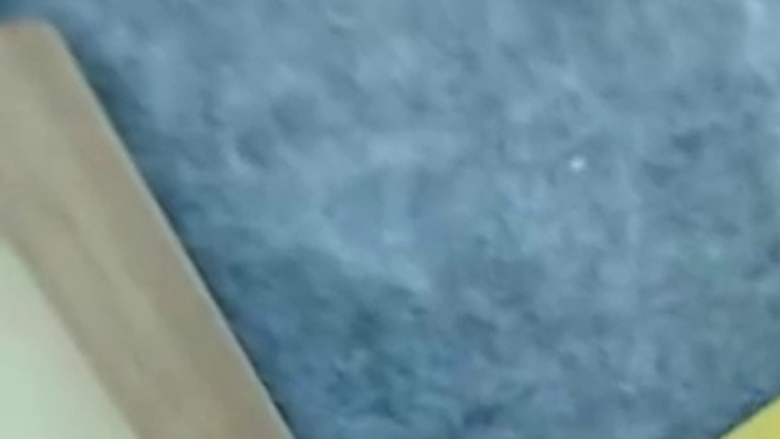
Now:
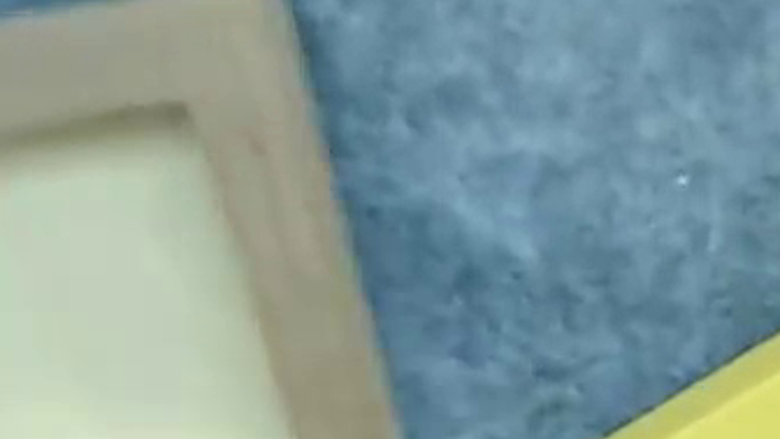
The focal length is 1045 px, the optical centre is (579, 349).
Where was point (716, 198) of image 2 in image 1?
[623, 179]
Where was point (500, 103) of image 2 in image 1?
[346, 114]
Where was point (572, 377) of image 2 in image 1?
[508, 414]
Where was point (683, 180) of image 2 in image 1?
[579, 163]
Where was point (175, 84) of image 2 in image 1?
out of view
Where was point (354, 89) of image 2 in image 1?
[176, 132]
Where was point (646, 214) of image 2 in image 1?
[547, 212]
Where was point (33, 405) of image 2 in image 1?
out of view
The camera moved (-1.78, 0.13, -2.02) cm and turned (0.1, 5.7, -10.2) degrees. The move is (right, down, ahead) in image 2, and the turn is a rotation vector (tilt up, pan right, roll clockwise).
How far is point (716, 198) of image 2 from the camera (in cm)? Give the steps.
Same point in image 1: (623, 179)
Lens distortion: small
Corrected for the turn = (623, 179) rotated by (-0.1, -5.7, 10.2) degrees = (549, 182)
Parallax in x = 549 - 716 = -167 px
Pixels from centre = 549 - 579 = -30 px
Depth = (focal length * move right - pixels from centre * move ahead) / parallax = (1045 * (-1.78) - (-30) * (-2.02)) / (-167) = (-1860.1 - 60.6) / (-167) = -1920.7 / (-167) = 11.5 cm
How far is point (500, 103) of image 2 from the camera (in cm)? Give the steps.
Same point in image 1: (346, 114)
Lens distortion: small
Corrected for the turn = (346, 114) rotated by (-0.1, -5.7, 10.2) degrees = (282, 62)
Parallax in x = 282 - 500 = -218 px
Pixels from centre = 282 - 579 = -297 px
Depth = (focal length * move right - pixels from centre * move ahead) / parallax = (1045 * (-1.78) - (-297) * (-2.02)) / (-218) = (-1860.1 - 599.94) / (-218) = -2460.04 / (-218) = 11.3 cm
